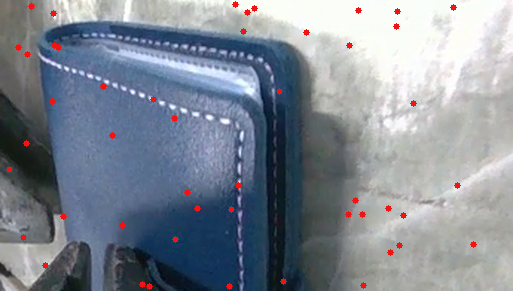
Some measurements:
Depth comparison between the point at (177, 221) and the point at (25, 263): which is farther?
the point at (25, 263)
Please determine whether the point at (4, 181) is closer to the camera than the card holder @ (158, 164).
no
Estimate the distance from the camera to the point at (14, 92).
21.6 centimetres
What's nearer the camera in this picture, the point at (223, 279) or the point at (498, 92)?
the point at (498, 92)
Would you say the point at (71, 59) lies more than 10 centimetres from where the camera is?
yes
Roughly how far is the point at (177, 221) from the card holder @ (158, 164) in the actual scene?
1.2 centimetres
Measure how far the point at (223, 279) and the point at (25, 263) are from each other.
16.8 centimetres
